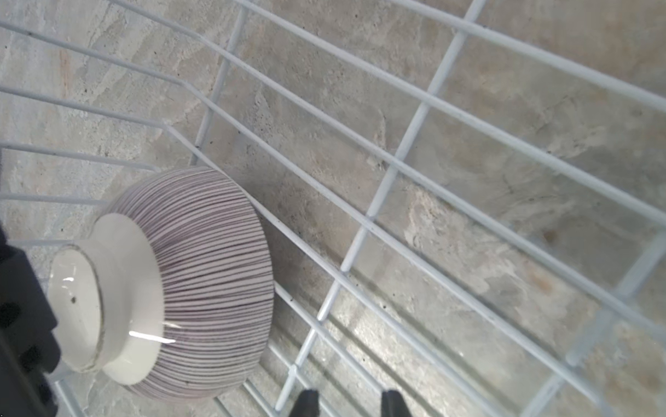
The straight-line distance between the pink-striped bowl seen at (203, 281) and the surface at (63, 270) is 5.7 cm.
The pink-striped bowl seen at (203, 281) is at a depth of 16.0 cm.
The surface at (601, 280) sits 12.6 cm from the camera.
The estimated distance from the surface at (310, 281) to the surface at (592, 194) is 13.1 cm.
The camera depth at the surface at (418, 62) is 15.9 cm.
The camera depth at the surface at (310, 281) is 19.5 cm.
The estimated depth of the surface at (592, 194) from the camera is 12.7 cm.
